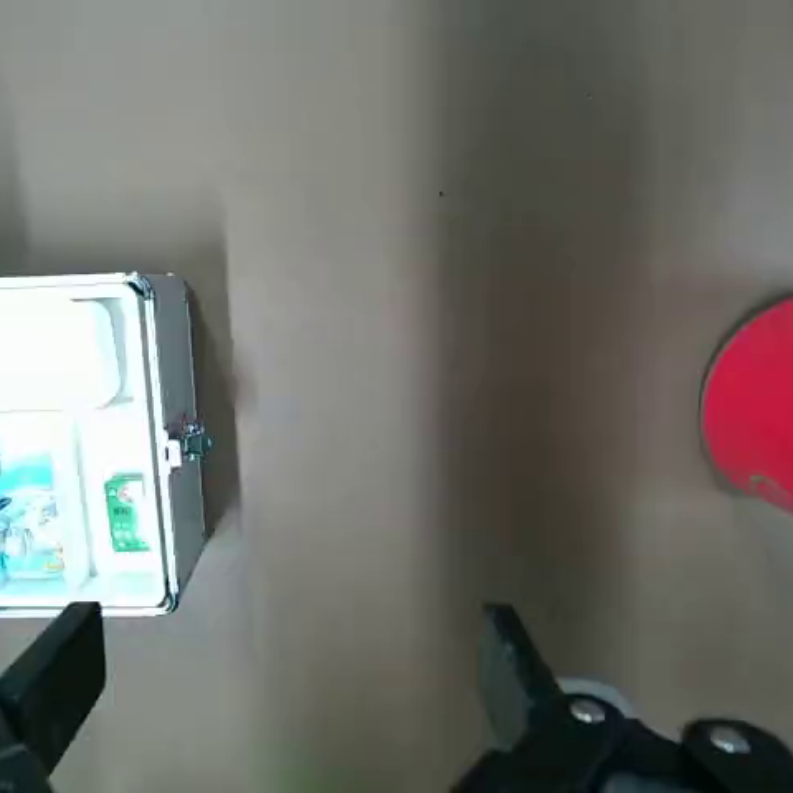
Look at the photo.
<question>Where in the image can you see a metal case?</question>
<answer>(48, 446)</answer>
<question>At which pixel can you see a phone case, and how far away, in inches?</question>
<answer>I don't see any phone case in this image.</answer>
